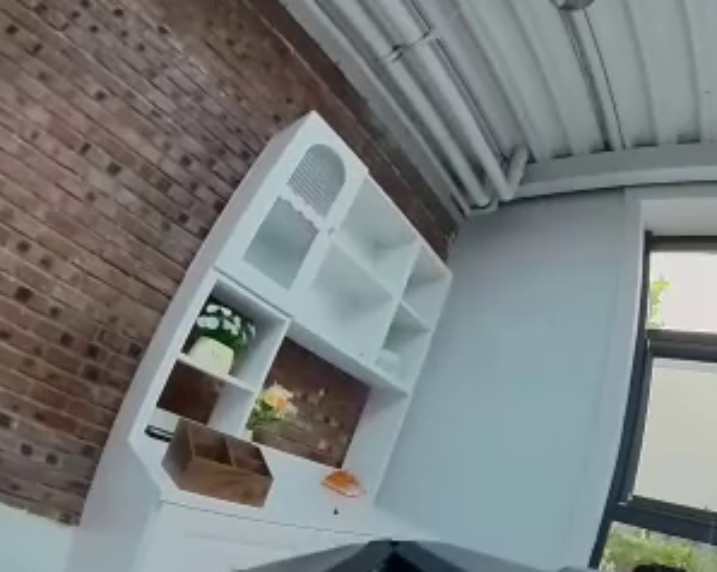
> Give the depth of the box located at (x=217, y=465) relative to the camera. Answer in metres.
0.635
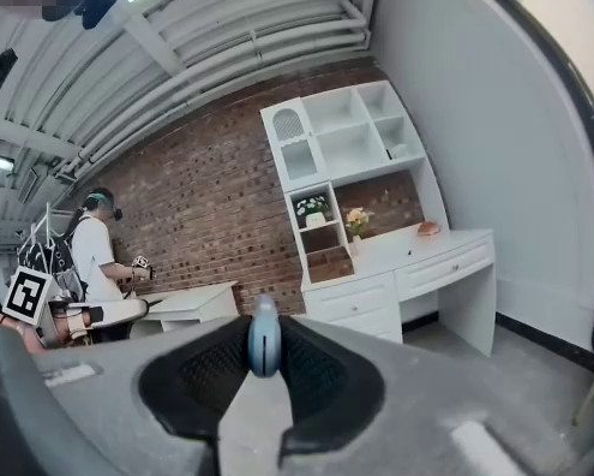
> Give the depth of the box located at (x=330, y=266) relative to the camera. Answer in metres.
0.786
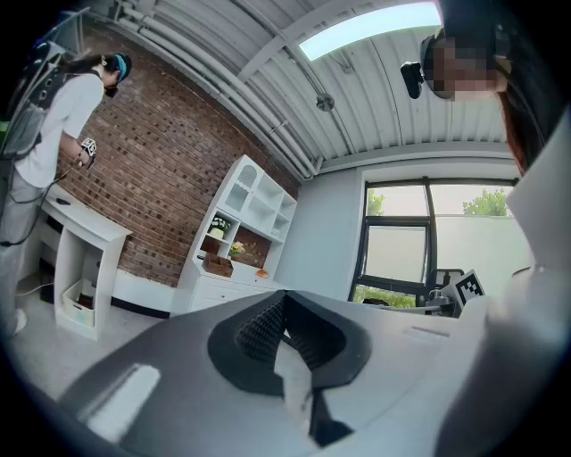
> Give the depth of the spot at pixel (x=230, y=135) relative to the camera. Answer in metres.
1.493
